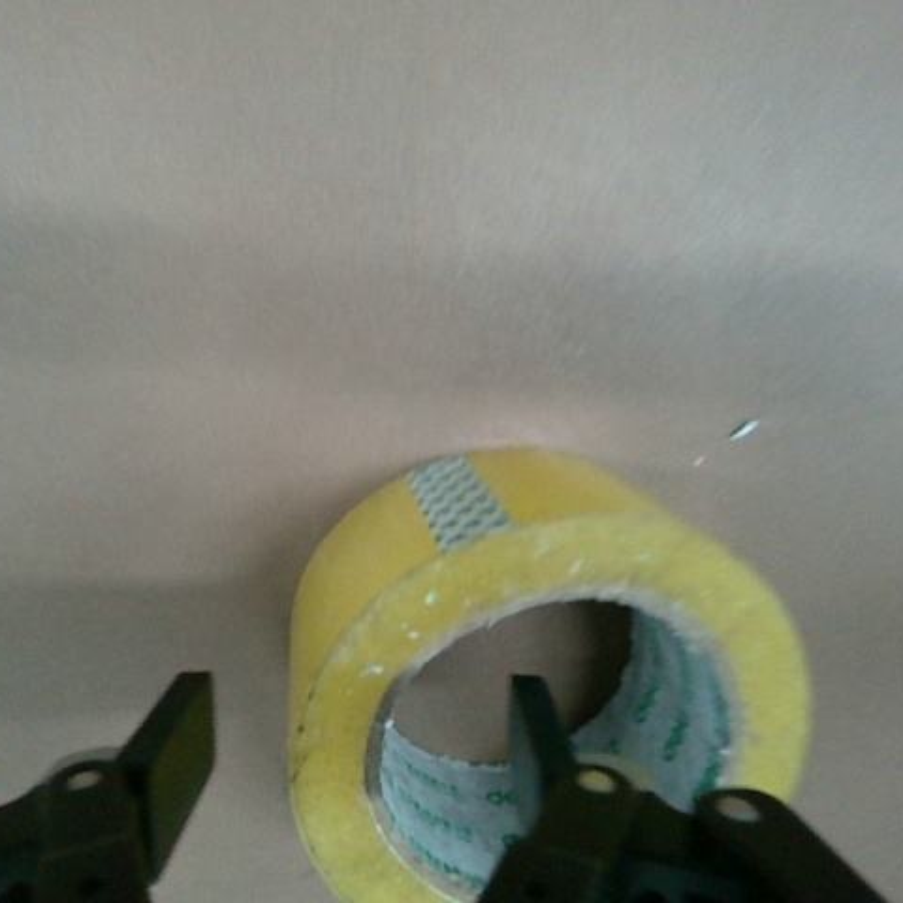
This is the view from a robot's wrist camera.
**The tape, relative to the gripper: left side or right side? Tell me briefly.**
Hmm, right.

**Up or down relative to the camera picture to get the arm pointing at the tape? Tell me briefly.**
Shift up, then it points at the tape.

